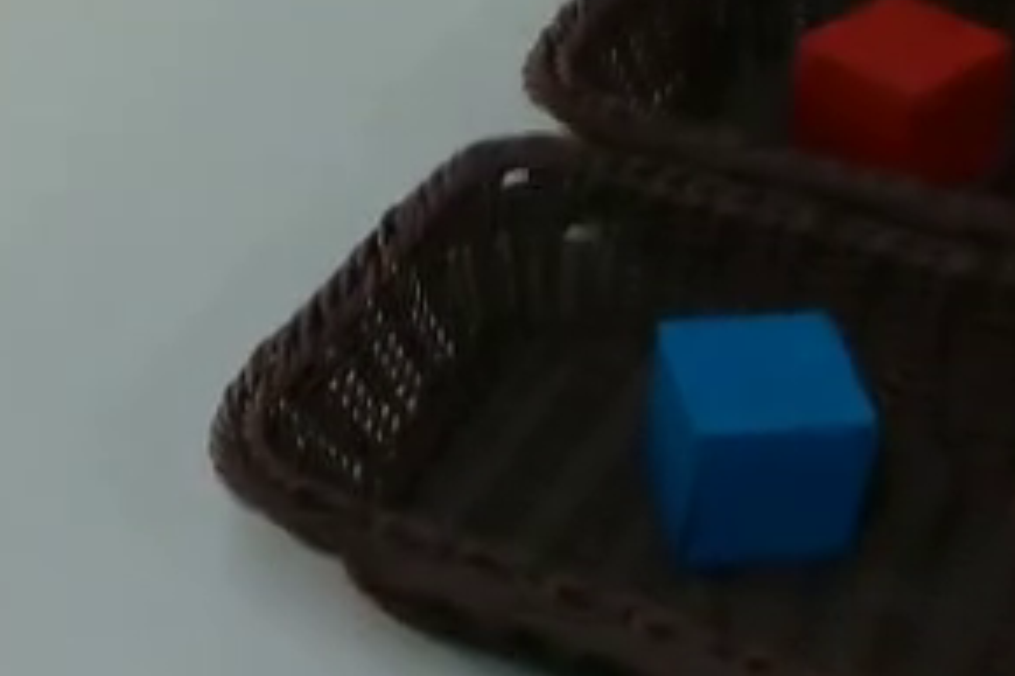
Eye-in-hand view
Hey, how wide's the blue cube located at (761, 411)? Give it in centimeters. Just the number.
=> 6.4
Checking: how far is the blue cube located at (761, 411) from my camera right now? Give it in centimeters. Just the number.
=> 57.0
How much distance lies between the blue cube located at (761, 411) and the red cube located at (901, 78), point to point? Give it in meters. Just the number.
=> 0.173
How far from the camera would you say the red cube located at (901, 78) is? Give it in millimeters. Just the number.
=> 686
